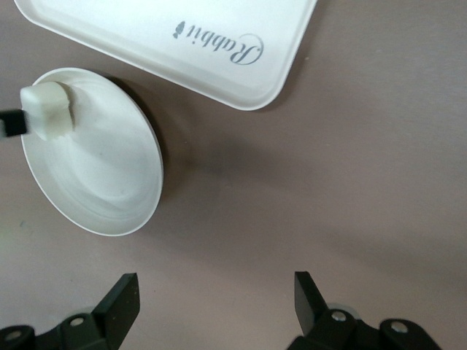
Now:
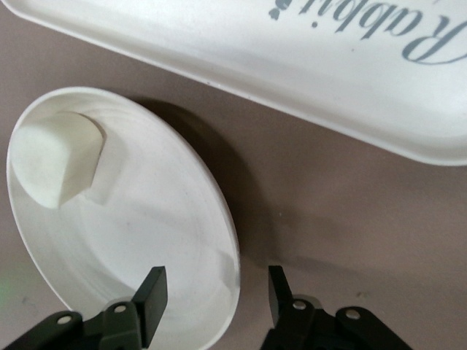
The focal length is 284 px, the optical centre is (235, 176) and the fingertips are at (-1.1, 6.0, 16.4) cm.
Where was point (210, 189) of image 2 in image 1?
[145, 126]
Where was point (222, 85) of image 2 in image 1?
[151, 70]
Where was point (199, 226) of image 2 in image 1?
[143, 152]
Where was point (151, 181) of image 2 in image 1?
[113, 125]
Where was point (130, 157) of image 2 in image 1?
[99, 110]
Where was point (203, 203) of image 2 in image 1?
[145, 138]
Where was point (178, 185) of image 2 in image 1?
[129, 127]
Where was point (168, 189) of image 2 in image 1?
[124, 130]
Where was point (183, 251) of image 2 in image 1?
[134, 169]
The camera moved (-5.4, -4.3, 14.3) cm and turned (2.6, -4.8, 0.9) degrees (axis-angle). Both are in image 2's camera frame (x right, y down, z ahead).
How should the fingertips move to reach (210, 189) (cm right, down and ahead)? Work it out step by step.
Match in image 1: (145, 126)
Lens distortion: small
Corrected for the turn = (145, 126) rotated by (-2.6, 4.8, -0.9) degrees = (170, 141)
Disparity in y = 141 - 189 = -48 px
Pixels from centre = 141 - 176 = -35 px
Depth = (focal length * move down - pixels from centre * move ahead) / disparity = (284 * (-4.3) - (-35) * 14.3) / (-48) = (-1221.2 - (-500.5)) / (-48) = -720.7 / (-48) = 15.0 cm
Right of the camera = (x - centre x) * depth / focal length = (210 - 235) * 15.0 / 284 = -1.3 cm
Down from the camera = (y - centre y) * depth / focal length = (189 - 176) * 15.0 / 284 = 0.7 cm
Offset = (right, down, depth) - fingertips = (-1.3, 0.7, 15.0) - (-1.1, 6.0, 16.4) = (-0.2, -5.3, -1.4) cm
Would the fingertips close on that exact spot? no
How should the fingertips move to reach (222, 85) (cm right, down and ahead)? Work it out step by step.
Match in image 1: (151, 70)
Lens distortion: small
Corrected for the turn = (151, 70) rotated by (-2.6, 4.8, -0.9) degrees = (176, 88)
Disparity in x = 176 - 222 = -46 px
Pixels from centre = 176 - 235 = -59 px
Depth = (focal length * move right - pixels from centre * move ahead) / disparity = (284 * (-5.4) - (-59) * 14.3) / (-46) = (-1533.6 - (-843.7)) / (-46) = -689.9 / (-46) = 15.0 cm
Right of the camera = (x - centre x) * depth / focal length = (222 - 235) * 15.0 / 284 = -0.7 cm
Down from the camera = (y - centre y) * depth / focal length = (85 - 176) * 15.0 / 284 = -4.8 cm
Offset = (right, down, depth) - fingertips = (-0.7, -4.8, 15.0) - (-1.1, 6.0, 16.4) = (0.4, -10.8, -1.4) cm
Would the fingertips close on that exact spot? no
